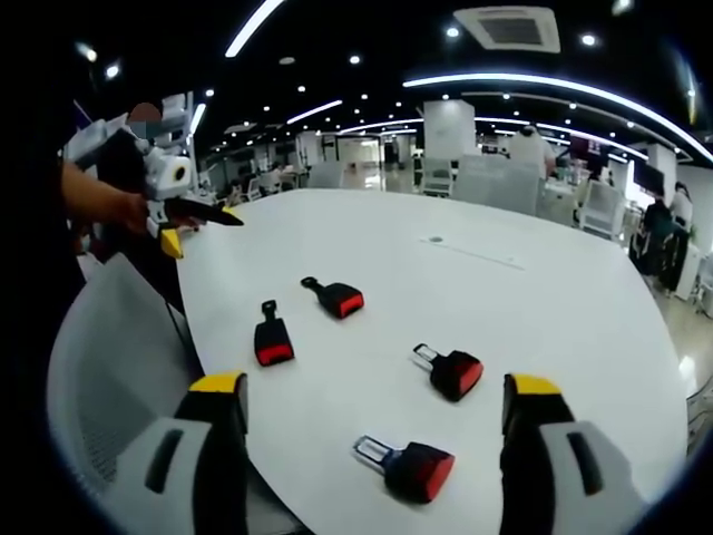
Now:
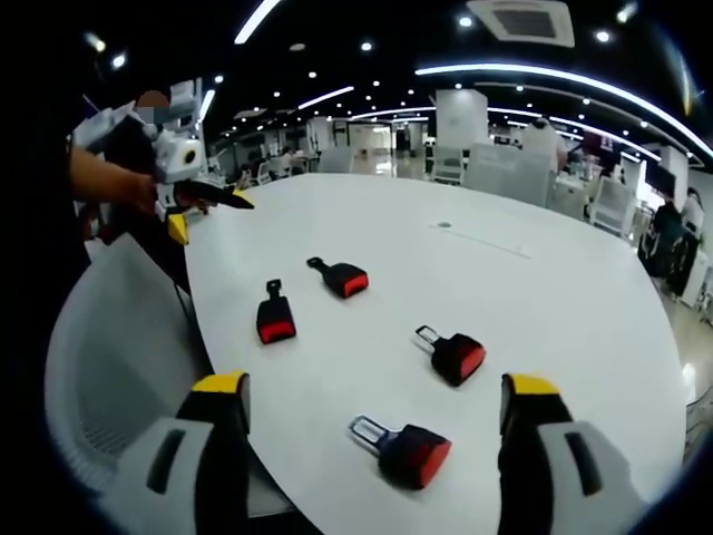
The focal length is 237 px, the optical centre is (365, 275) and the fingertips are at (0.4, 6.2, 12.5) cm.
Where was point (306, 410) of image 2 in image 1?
[309, 431]
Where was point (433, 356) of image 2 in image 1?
[432, 373]
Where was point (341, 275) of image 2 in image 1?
[336, 296]
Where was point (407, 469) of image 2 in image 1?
[413, 485]
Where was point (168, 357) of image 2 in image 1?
[166, 380]
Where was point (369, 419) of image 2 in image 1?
[373, 439]
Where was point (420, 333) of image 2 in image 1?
[418, 351]
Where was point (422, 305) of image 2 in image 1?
[418, 322]
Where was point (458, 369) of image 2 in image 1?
[457, 385]
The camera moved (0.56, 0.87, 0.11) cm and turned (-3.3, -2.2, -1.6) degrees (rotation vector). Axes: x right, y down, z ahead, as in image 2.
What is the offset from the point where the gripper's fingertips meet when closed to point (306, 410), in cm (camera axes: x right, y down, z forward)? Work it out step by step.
Match in image 1: (309, 431)
Lens distortion: too large to triangulate
Estimated depth ≈ 20.5 cm
Right of the camera ≈ -5.8 cm
Down from the camera ≈ 13.6 cm
Offset = (right, down, depth) − fingertips = (-5.8, 13.6, 20.5) − (0.4, 6.2, 12.5) = (-6.2, 7.4, 8.0) cm
Is that point where the fingertips would close? no
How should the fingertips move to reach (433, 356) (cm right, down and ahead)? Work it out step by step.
Match in image 1: (432, 373)
Lens distortion: small
Without the rotation = (432, 373) rotated by (3.3, 2.2, 1.6) degrees = (438, 360)
Parallax in x = 438 − 433 = 5 px, too small to triangulate
Estimated depth ≈ 24.0 cm
Right of the camera ≈ 7.5 cm
Down from the camera ≈ 8.8 cm
Offset = (right, down, depth) − fingertips = (7.5, 8.8, 24.0) − (0.4, 6.2, 12.5) = (7.1, 2.6, 11.5) cm
Is that point where the fingertips would close? no
